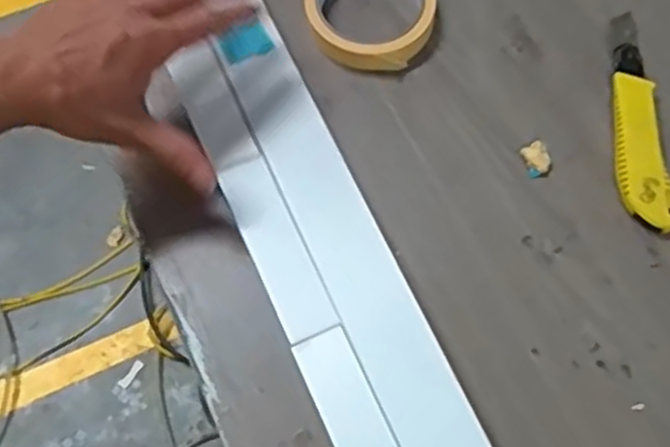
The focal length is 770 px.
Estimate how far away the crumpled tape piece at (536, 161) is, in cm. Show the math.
Edges: (529, 143), (546, 176)
Actual span ~ 2.6 cm
Apparent span = sqrt((546 - 529)**2 + (176 - 143)**2) = 37 px
Distance from the camera = focal length * actual span / apparent span = 770 * 2.6 / 37 = 54.1 cm
